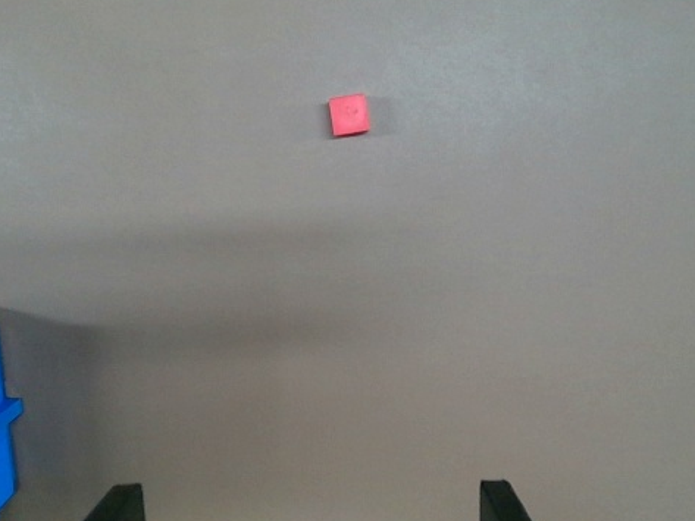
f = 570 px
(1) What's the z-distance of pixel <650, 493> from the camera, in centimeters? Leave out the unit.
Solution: 65.5
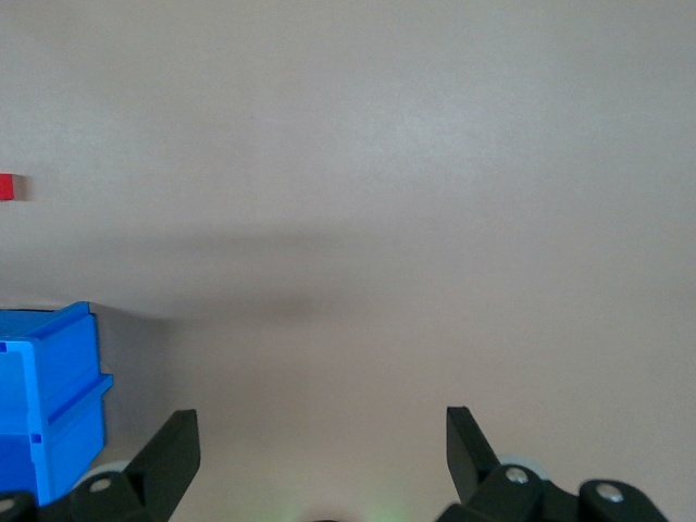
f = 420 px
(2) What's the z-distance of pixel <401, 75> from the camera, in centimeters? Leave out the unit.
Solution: 54.7
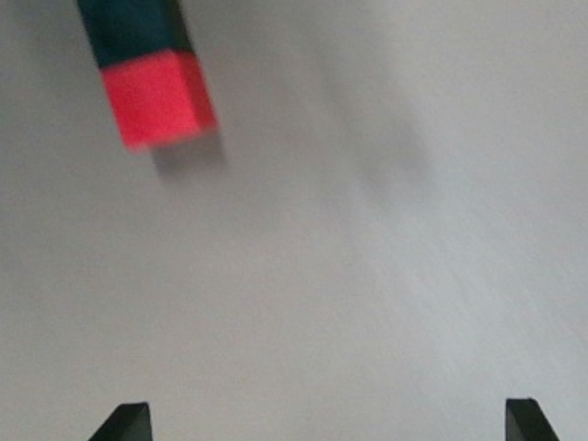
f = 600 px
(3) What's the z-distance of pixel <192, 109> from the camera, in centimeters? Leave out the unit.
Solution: 26.5
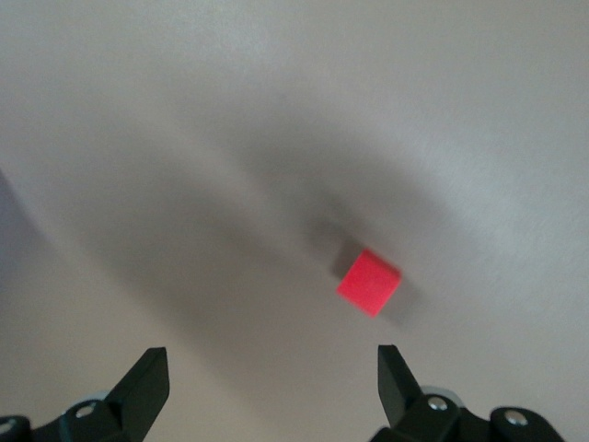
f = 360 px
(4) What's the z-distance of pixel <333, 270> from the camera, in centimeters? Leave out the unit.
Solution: 29.8
